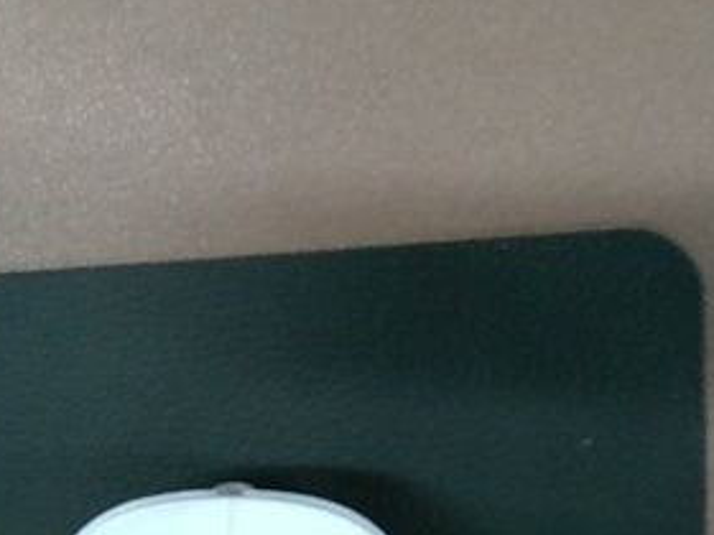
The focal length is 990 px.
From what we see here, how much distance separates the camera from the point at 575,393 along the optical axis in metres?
0.155

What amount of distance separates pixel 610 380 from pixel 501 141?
0.041 metres

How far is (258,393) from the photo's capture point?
0.157m

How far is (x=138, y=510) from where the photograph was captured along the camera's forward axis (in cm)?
13.2

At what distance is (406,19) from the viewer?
0.503 ft

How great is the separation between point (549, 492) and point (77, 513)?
78mm

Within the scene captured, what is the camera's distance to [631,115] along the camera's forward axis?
0.501ft

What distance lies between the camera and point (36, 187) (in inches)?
6.19

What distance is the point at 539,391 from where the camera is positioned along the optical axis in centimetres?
15.5

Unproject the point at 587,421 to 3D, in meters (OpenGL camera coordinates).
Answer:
(0.036, -0.024, -0.155)

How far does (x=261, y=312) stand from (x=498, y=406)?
0.132 ft

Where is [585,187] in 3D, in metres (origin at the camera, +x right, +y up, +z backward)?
(0.034, 0.012, -0.154)

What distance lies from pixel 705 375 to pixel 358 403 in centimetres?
5.4

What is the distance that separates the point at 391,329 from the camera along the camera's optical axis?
0.511ft

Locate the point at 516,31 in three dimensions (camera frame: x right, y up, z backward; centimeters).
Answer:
(2.3, 3.5, -15.3)

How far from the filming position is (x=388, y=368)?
15.6 centimetres

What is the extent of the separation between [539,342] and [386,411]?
0.026 m
